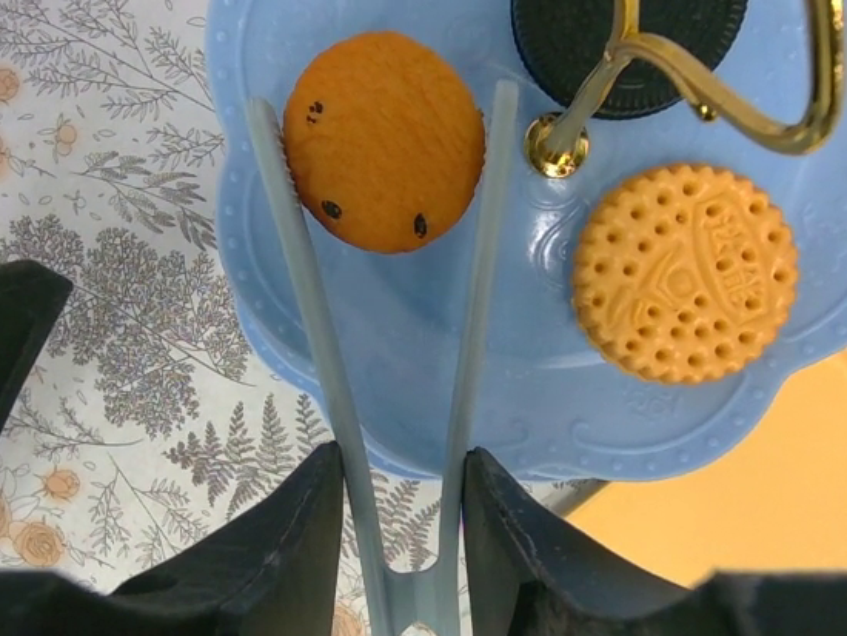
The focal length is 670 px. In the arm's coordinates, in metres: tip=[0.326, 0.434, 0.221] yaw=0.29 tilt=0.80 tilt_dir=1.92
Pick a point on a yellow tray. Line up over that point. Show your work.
Yellow tray: at (838, 493)
Spot straight below the gripper: (404, 454)
Offset right in the picture ≈ 0.219 m
Offset up in the picture ≈ -0.060 m
Picture right, in the arm's axes = (cos(yaw), sin(yaw)) = (cos(0.29), sin(0.29)) = (0.958, 0.286)
Picture up, in the arm's axes = (-sin(yaw), cos(yaw)) = (-0.286, 0.958)
Move = offset right × picture right + offset up × picture up = 0.219 × (0.958, 0.286) + (-0.060) × (-0.286, 0.958) = (0.227, 0.005) m
Goal = tip + move = (0.326, 0.434) + (0.227, 0.005) = (0.553, 0.439) m
Length of the move = √(0.227² + 0.005²) = 0.227 m
Lined up already (within 0.02 m)? 0.227 ≥ 0.02, so no
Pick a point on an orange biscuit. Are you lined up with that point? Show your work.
Orange biscuit: at (687, 257)
Spot straight below the gripper: (404, 454)
Offset right in the picture ≈ 0.060 m
Offset up in the picture ≈ 0.045 m
Picture right, in the arm's axes = (cos(yaw), sin(yaw)) = (cos(0.29), sin(0.29)) = (0.958, 0.286)
Picture up, in the arm's axes = (-sin(yaw), cos(yaw)) = (-0.286, 0.958)
Move = offset right × picture right + offset up × picture up = 0.060 × (0.958, 0.286) + 0.045 × (-0.286, 0.958) = (0.045, 0.060) m
Goal = tip + move = (0.326, 0.434) + (0.045, 0.060) = (0.371, 0.494) m
Length of the move = √(0.045² + 0.060²) = 0.075 m
Lined up (within 0.02 m)? 0.075 ≥ 0.02, so no
